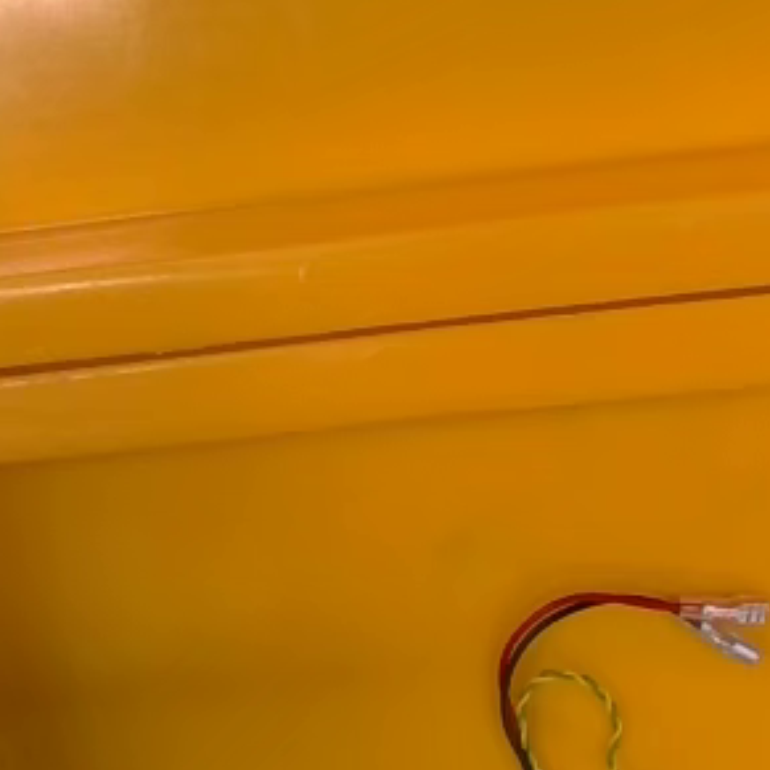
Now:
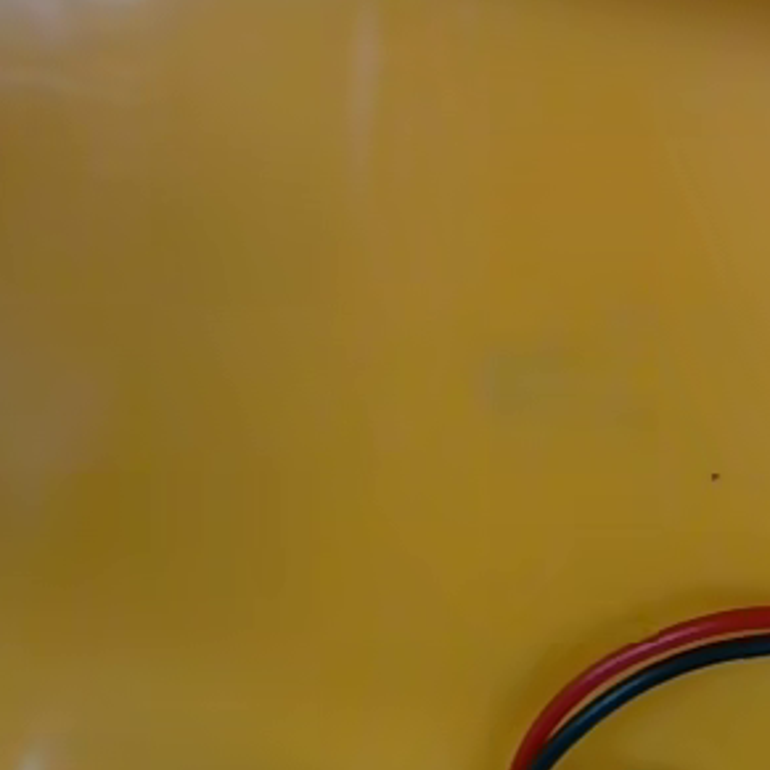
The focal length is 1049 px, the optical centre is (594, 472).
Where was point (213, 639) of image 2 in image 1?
[379, 668]
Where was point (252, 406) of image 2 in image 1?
[365, 586]
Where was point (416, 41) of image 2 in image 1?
[374, 460]
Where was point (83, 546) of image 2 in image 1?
[326, 650]
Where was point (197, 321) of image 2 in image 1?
[338, 566]
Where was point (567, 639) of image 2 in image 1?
[498, 629]
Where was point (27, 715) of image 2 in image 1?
[326, 715]
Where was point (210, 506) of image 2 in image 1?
[363, 623]
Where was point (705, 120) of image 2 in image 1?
[472, 452]
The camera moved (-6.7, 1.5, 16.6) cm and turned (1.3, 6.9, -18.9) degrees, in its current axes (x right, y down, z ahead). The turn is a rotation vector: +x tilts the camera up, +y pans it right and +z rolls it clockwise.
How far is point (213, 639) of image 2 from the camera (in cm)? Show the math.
In image 1: (379, 668)
Lens distortion: small
With the camera's turn undone = (379, 668) rotated by (-1.3, -6.9, 18.9) degrees = (186, 595)
Disparity in y = 595 − 639 = -44 px
Pixels from centre = 595 − 472 = 123 px
Depth = (focal length × move down − pixels from centre × move ahead) ÷ disparity = (1049 × 1.5 − 123 × 16.6) ÷ (-44) = (1573.5 − 2041.8) ÷ (-44) = -468.3 ÷ (-44) = 10.6 cm
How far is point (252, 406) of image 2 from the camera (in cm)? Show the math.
In image 1: (365, 586)
Lens distortion: small
With the camera's turn undone = (365, 586) rotated by (-1.3, -6.9, 18.9) degrees = (200, 510)
Disparity in y = 510 − 406 = 104 px
Pixels from centre = 510 − 472 = 38 px
Depth = (focal length × move down − pixels from centre × move ahead) ÷ disparity = (1049 × 1.5 − 38 × 16.6) ÷ 104 = (1573.5 − 630.8) ÷ 104 = 942.7 ÷ 104 = 9.1 cm
